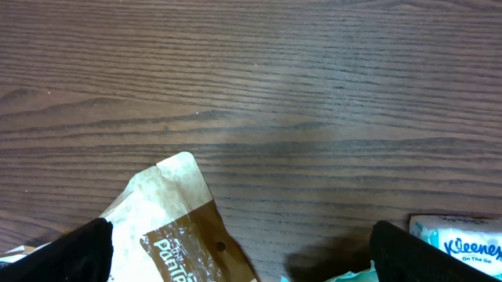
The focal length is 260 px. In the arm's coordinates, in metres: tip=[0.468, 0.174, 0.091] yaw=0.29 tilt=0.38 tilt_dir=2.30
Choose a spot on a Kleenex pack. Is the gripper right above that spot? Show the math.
Kleenex pack: pixel (466, 237)
Spot straight below the gripper: (270, 176)
Error right in the picture ≈ 0.114 m
Error up in the picture ≈ -0.024 m
Picture right, in the arm's axes = (cos(yaw), sin(yaw)) = (cos(0.29), sin(0.29)) = (0.958, 0.286)
Picture up, in the arm's axes = (-sin(yaw), cos(yaw)) = (-0.286, 0.958)
Move = error right × picture right + error up × picture up = 0.114 × (0.958, 0.286) + (-0.024) × (-0.286, 0.958) = (0.116, 0.010) m
New position = tip + move = (0.468, 0.174) + (0.116, 0.010) = (0.584, 0.184) m
Length of the move = √(0.116² + 0.010²) = 0.116 m
Lined up (within 0.02 m)? 0.116 ≥ 0.02, so no
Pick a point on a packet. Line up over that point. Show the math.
Packet: pixel (175, 246)
Spot straight below the gripper: (270, 176)
Error right in the picture ≈ -0.066 m
Error up in the picture ≈ -0.050 m
Picture right, in the arm's axes = (cos(yaw), sin(yaw)) = (cos(0.29), sin(0.29)) = (0.958, 0.286)
Picture up, in the arm's axes = (-sin(yaw), cos(yaw)) = (-0.286, 0.958)
Move = error right × picture right + error up × picture up = -0.066 × (0.958, 0.286) + (-0.050) × (-0.286, 0.958) = (-0.049, -0.067) m
New position = tip + move = (0.468, 0.174) + (-0.049, -0.067) = (0.419, 0.107) m
Length of the move = √((-0.049)² + (-0.067)²) = 0.083 m
Lined up to begin with (within 0.02 m)? 0.083 ≥ 0.02, so no
